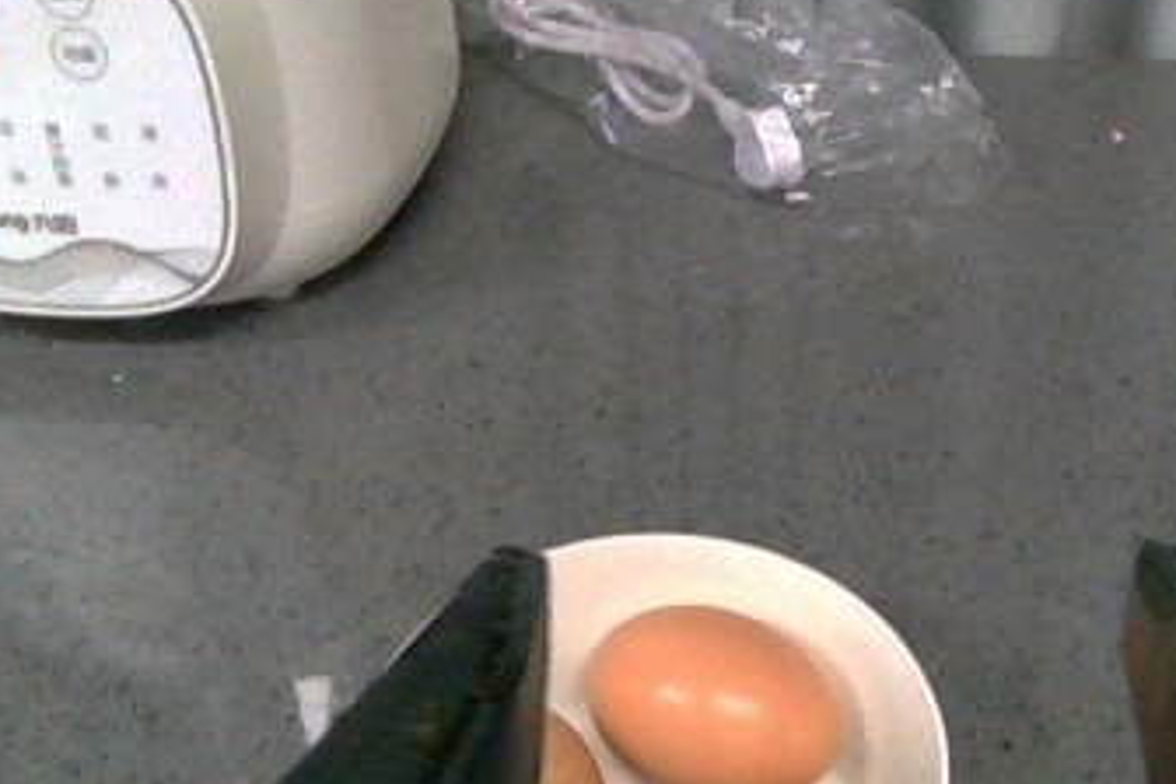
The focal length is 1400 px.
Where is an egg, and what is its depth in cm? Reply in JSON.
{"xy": [708, 701], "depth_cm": 29.7}
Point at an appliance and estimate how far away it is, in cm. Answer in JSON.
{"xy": [92, 12], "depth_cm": 40.0}
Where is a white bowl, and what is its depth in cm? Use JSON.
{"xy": [887, 782], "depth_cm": 29.2}
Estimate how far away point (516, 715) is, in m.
0.085
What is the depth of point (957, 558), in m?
0.390
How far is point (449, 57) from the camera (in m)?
0.555
